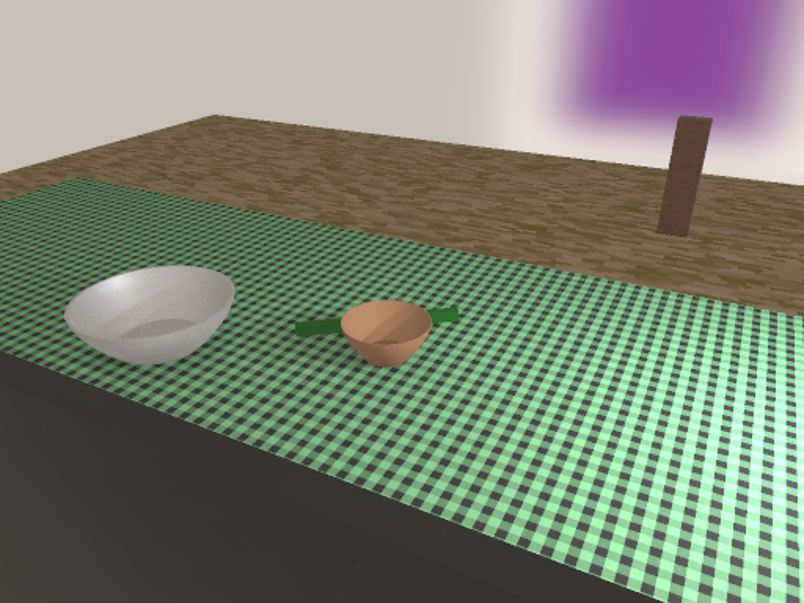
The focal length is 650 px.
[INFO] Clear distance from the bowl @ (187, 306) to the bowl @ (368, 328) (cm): 15.8
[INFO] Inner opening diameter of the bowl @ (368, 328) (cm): 12.2
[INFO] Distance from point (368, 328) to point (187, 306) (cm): 29.3
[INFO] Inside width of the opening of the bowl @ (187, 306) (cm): 21.9
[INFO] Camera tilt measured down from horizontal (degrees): 28
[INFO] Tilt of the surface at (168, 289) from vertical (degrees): 36
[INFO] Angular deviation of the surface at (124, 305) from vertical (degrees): 39
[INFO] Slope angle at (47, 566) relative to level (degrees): 90
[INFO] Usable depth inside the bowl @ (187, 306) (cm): 6.7
